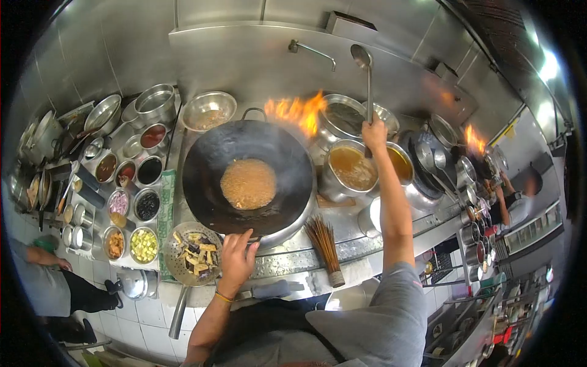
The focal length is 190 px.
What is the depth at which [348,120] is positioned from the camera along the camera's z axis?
3.011 feet

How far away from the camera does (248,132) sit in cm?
70.5

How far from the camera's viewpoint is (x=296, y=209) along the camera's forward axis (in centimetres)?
59.1

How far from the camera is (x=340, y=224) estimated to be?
780 mm

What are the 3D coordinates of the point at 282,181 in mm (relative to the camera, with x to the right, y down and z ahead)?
(-29, 16, 650)

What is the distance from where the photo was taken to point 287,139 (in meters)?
0.685

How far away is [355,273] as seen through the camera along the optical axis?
622 mm

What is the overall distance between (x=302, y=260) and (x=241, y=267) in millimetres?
345

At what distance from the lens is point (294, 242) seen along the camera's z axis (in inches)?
28.89

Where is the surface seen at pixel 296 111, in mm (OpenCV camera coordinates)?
(19, -236, 659)

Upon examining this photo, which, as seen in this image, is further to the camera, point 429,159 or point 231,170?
point 429,159

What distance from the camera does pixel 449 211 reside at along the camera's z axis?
92.6 cm

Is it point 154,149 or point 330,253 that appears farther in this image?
point 154,149

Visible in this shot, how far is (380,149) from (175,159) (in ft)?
2.669

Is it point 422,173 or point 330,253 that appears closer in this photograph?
point 330,253

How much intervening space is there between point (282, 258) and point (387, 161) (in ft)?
1.669

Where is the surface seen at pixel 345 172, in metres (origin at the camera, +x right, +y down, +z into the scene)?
(0.208, -0.019, 0.704)

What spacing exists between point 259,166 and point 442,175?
1066 mm

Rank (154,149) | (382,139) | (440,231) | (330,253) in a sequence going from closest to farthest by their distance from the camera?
(382,139)
(330,253)
(154,149)
(440,231)

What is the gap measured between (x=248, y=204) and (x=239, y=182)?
91mm

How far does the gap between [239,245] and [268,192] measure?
274 mm

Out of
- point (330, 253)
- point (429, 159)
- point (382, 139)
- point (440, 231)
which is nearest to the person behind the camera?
point (382, 139)

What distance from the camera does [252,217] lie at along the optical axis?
0.604 m
